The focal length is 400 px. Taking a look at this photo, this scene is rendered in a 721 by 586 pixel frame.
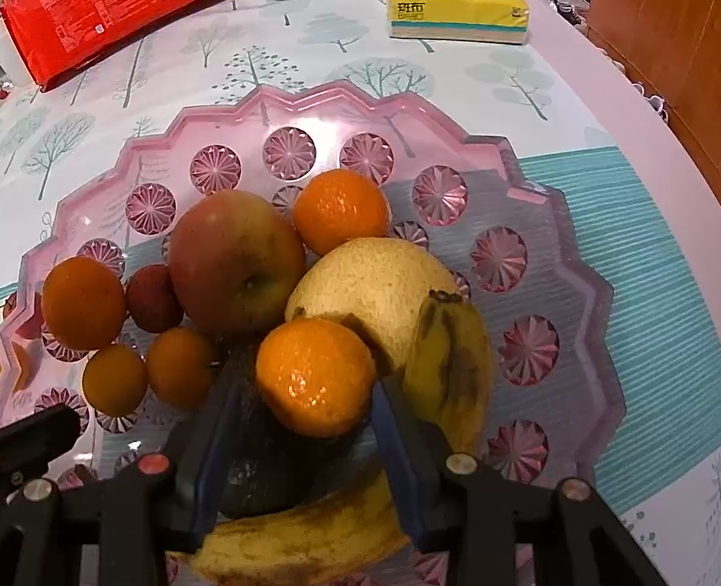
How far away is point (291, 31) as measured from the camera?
0.349 meters

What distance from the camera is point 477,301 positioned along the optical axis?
17.9 cm

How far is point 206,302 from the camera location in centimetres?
16.4

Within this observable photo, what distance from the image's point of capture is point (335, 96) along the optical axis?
192 millimetres

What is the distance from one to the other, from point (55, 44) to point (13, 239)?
0.285 meters

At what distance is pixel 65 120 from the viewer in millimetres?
325

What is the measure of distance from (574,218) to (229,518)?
25.4 cm

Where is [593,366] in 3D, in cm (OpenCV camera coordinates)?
(8.7, 2.7, 12.8)

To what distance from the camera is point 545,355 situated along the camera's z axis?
148 millimetres

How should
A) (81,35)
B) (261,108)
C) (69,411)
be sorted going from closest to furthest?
(69,411) < (261,108) < (81,35)

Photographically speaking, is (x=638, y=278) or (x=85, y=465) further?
(x=638, y=278)

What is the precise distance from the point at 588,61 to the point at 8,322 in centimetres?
51.7

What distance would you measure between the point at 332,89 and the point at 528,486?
19.5 cm

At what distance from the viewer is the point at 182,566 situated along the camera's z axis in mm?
125

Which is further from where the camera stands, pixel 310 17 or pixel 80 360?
pixel 310 17

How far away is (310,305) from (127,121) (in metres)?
0.301

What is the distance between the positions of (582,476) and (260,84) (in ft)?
1.154

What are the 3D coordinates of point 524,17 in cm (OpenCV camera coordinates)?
(16.6, -25.4, 29.0)

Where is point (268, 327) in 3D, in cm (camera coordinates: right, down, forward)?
(-4.1, 1.6, 17.5)

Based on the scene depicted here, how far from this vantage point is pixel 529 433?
138mm

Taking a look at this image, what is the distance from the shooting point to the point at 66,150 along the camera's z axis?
300mm

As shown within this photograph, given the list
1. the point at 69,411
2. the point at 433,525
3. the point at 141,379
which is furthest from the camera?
the point at 141,379

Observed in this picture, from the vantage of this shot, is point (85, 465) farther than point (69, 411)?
Yes
